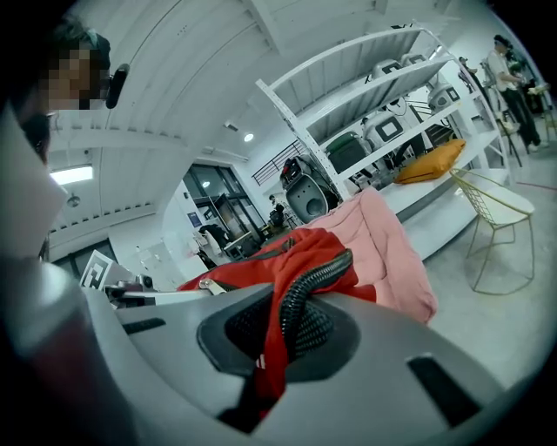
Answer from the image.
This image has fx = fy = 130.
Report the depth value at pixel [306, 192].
It's about 1.14 meters away.

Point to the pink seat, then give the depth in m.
[383, 244], 0.58 meters

